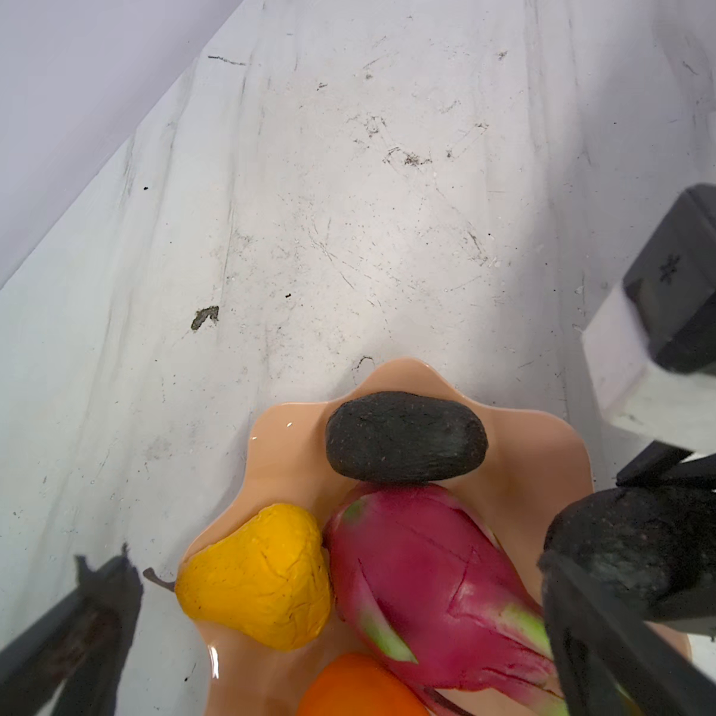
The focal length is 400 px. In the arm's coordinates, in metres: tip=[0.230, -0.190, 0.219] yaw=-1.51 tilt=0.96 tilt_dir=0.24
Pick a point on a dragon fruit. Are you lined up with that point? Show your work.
Dragon fruit: at (434, 600)
Where the gripper would land if lowered vertically: (399, 577)
Gap right in the image ≈ 0.015 m
Gap up in the image ≈ -0.009 m
Image right, in the arm's axes = (cos(yaw), sin(yaw)) = (cos(-1.51), sin(-1.51)) = (0.061, -0.998)
Image up, in the arm's axes = (-sin(yaw), cos(yaw)) = (0.998, 0.061)
Move = gap right × image right + gap up × image up = 0.015 × (0.061, -0.998) + (-0.009) × (0.998, 0.061) = (-0.008, -0.016) m
Goal = tip + move = (0.230, -0.190) + (-0.008, -0.016) = (0.222, -0.206) m
Distance to move = √((-0.008)² + (-0.016)²) = 0.018 m
Lined up (within 0.02 m)? 0.018 < 0.02, so yes
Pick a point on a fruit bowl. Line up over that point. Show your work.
Fruit bowl: at (533, 475)
Where the gripper would land if lowered vertically: (399, 577)
Gap right in the image ≈ 0.077 m
Gap up in the image ≈ 0.047 m
Image right, in the arm's axes = (cos(yaw), sin(yaw)) = (cos(-1.51), sin(-1.51)) = (0.061, -0.998)
Image up, in the arm's axes = (-sin(yaw), cos(yaw)) = (0.998, 0.061)
Move = gap right × image right + gap up × image up = 0.077 × (0.061, -0.998) + 0.047 × (0.998, 0.061) = (0.052, -0.074) m
Goal = tip + move = (0.230, -0.190) + (0.052, -0.074) = (0.282, -0.264) m
Distance to move = √(0.052² + (-0.074)²) = 0.090 m
Lined up before the move (within 0.02 m)? 0.090 ≥ 0.02, so no
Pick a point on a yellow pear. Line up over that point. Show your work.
Yellow pear: at (255, 583)
Where the gripper would land if lowered vertically: (399, 577)
Gap right in the image ≈ -0.075 m
Gap up in the image ≈ -0.001 m
Image right, in the arm's axes = (cos(yaw), sin(yaw)) = (cos(-1.51), sin(-1.51)) = (0.061, -0.998)
Image up, in the arm's axes = (-sin(yaw), cos(yaw)) = (0.998, 0.061)
Move = gap right × image right + gap up × image up = -0.075 × (0.061, -0.998) + (-0.001) × (0.998, 0.061) = (-0.006, 0.075) m
Goal = tip + move = (0.230, -0.190) + (-0.006, 0.075) = (0.224, -0.115) m
Distance to move = √((-0.006)² + 0.075²) = 0.075 m
Lined up before the move (within 0.02 m)? 0.075 ≥ 0.02, so no
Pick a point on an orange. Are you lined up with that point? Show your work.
Orange: at (354, 687)
Where the gripper would land if lowered vertically: (399, 577)
Gap right in the image ≈ -0.027 m
Gap up in the image ≈ -0.043 m
Image right, in the arm's axes = (cos(yaw), sin(yaw)) = (cos(-1.51), sin(-1.51)) = (0.061, -0.998)
Image up, in the arm's axes = (-sin(yaw), cos(yaw)) = (0.998, 0.061)
Move = gap right × image right + gap up × image up = -0.027 × (0.061, -0.998) + (-0.043) × (0.998, 0.061) = (-0.045, 0.024) m
Goal = tip + move = (0.230, -0.190) + (-0.045, 0.024) = (0.185, -0.166) m
Distance to move = √((-0.045)² + 0.024²) = 0.051 m
Lined up (within 0.02 m)? 0.051 ≥ 0.02, so no
